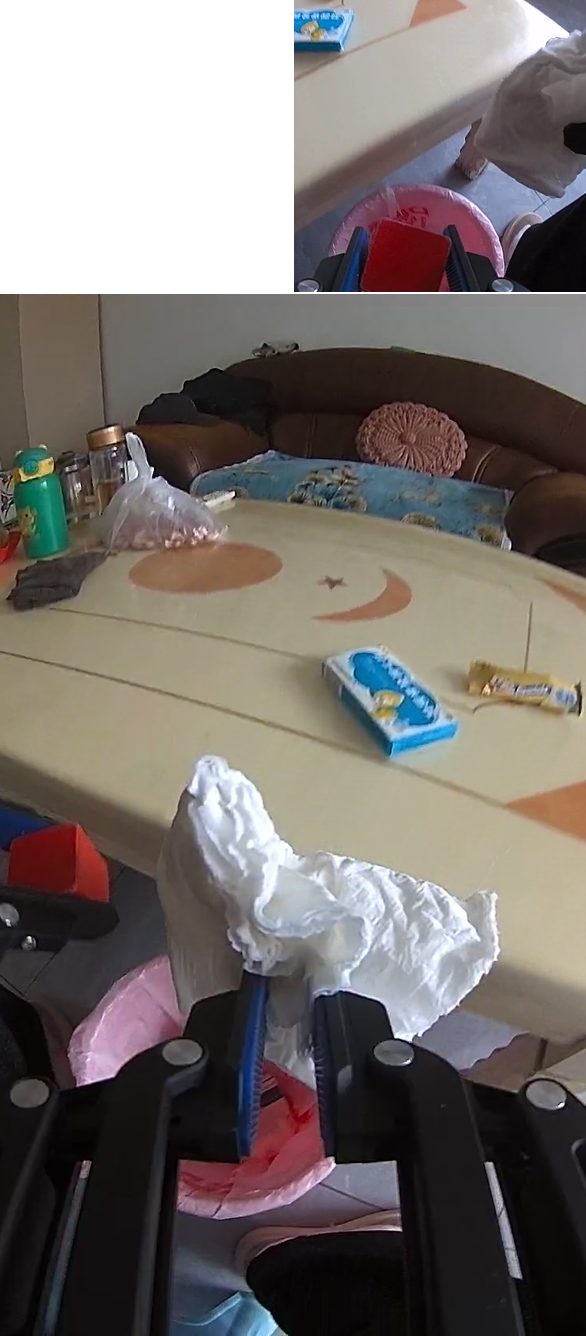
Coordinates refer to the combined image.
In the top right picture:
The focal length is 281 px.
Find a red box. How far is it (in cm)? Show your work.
Pixel: (404, 267)
Edge pixels: (368, 253), (443, 276)
Apparent size = sqrt((443 - 368)^2 + (276 - 253)^2) = 78 px
Physical size ≈ 2.9 cm
Distance from the camera = focal length * physical size / apparent size = 281 * 2.9 / 78 = 10.4 cm
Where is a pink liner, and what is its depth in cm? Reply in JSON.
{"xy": [471, 219], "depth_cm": 42.5}
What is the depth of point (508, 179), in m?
0.737
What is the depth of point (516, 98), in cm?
8.3
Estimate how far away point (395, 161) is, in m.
0.287
